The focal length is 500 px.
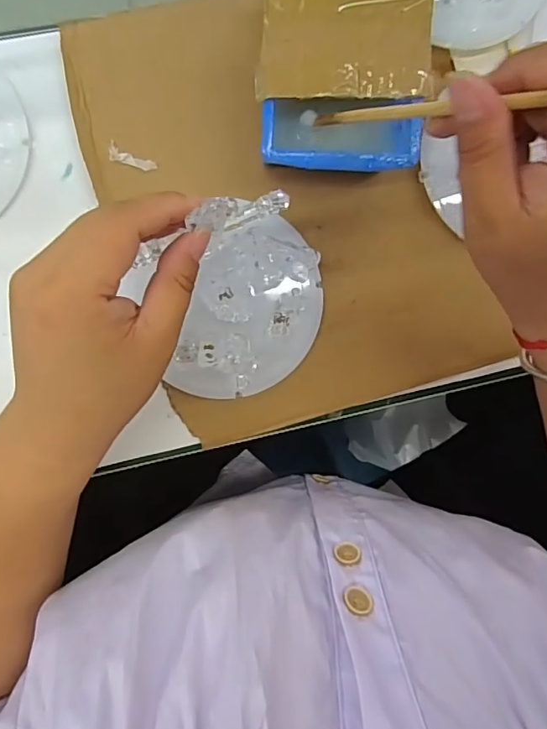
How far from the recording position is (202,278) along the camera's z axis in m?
0.312

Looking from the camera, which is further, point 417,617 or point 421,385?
point 421,385

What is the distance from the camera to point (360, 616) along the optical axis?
0.772 feet

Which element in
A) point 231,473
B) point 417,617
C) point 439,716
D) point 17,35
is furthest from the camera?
point 231,473

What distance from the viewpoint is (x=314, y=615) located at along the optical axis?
23.4 centimetres

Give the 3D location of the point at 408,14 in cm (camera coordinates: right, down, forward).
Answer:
(7.7, -20.1, 27.9)

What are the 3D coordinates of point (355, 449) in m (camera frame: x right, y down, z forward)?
(0.165, 0.170, 1.056)

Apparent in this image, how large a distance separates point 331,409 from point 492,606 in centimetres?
15.7

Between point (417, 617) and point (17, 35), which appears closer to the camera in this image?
point (417, 617)

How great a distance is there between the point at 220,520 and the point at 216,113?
26.4 cm

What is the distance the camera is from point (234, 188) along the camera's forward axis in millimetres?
336

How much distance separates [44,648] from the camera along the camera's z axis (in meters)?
0.227

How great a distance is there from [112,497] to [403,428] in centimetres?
60.5

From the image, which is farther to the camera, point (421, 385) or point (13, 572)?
point (421, 385)

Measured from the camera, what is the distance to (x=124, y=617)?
0.224 meters

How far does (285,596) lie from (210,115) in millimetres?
297

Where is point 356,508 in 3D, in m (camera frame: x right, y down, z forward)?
(0.048, 0.083, 0.302)

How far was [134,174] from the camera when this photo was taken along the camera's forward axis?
12.76 inches

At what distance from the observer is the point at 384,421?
941 mm

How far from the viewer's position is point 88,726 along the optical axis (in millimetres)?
185

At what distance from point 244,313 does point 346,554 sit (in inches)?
6.02

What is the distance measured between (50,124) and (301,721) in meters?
0.351

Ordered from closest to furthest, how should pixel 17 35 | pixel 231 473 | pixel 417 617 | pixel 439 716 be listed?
pixel 439 716
pixel 417 617
pixel 17 35
pixel 231 473
